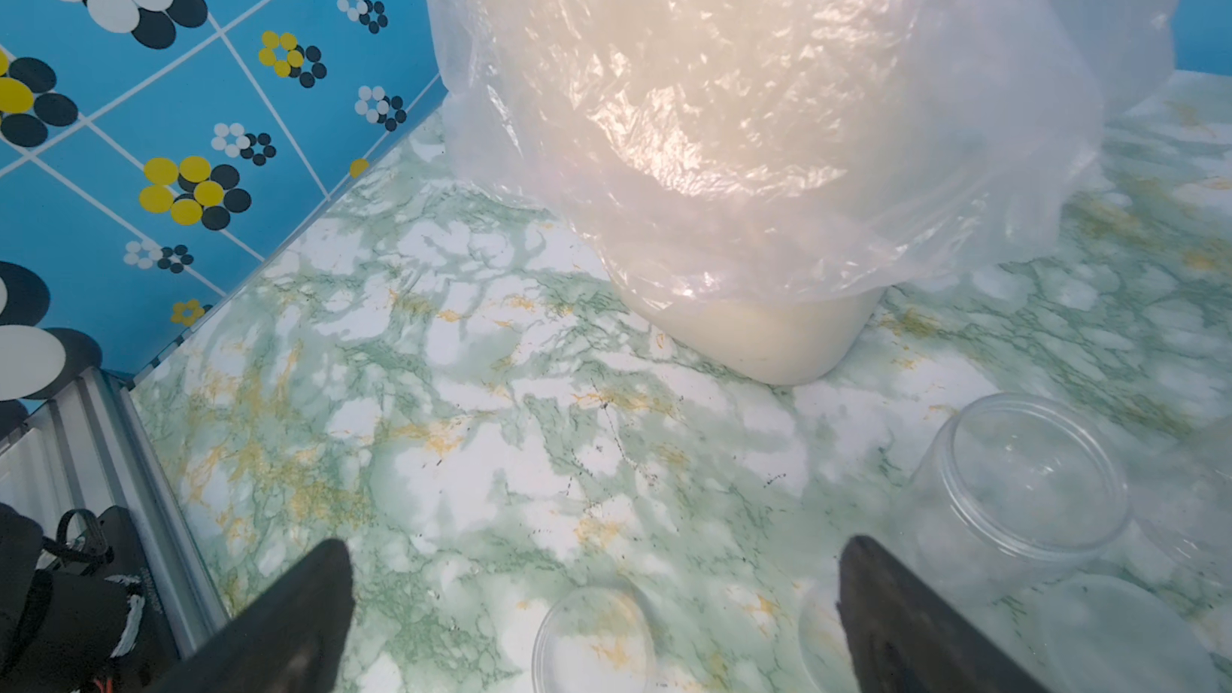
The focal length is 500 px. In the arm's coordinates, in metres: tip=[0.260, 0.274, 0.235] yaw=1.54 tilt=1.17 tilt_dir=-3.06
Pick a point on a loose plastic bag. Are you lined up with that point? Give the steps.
Loose plastic bag: pixel (1003, 110)
Where the gripper would land, going straight down: (689, 674)
Gap right in the image ≈ 0.108 m
Gap up in the image ≈ 0.088 m
Image right, in the arm's axes = (cos(yaw), sin(yaw)) = (cos(1.54), sin(1.54)) = (0.031, 1.000)
Image up, in the arm's axes = (-sin(yaw), cos(yaw)) = (-1.000, 0.031)
Move = gap right · image right + gap up · image up = 0.108 · (0.031, 1.000) + 0.088 · (-1.000, 0.031) = (-0.085, 0.111) m
New position = tip + move = (0.260, 0.274) + (-0.085, 0.111) = (0.175, 0.385) m
Length of the move = √((-0.085)² + 0.111²) = 0.140 m
Lined up (within 0.02 m)? 0.140 ≥ 0.02, so no
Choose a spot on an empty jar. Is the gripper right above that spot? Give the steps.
Empty jar: pixel (1027, 487)
Where the gripper would land, going straight down: (689, 674)
Gap right in the image ≈ 0.135 m
Gap up in the image ≈ 0.042 m
Image right, in the arm's axes = (cos(yaw), sin(yaw)) = (cos(1.54), sin(1.54)) = (0.031, 1.000)
Image up, in the arm's axes = (-sin(yaw), cos(yaw)) = (-1.000, 0.031)
Move = gap right · image right + gap up · image up = 0.135 · (0.031, 1.000) + 0.042 · (-1.000, 0.031) = (-0.038, 0.136) m
New position = tip + move = (0.260, 0.274) + (-0.038, 0.136) = (0.222, 0.410) m
Length of the move = √((-0.038)² + 0.136²) = 0.141 m
Lined up (within 0.02 m)? 0.141 ≥ 0.02, so no
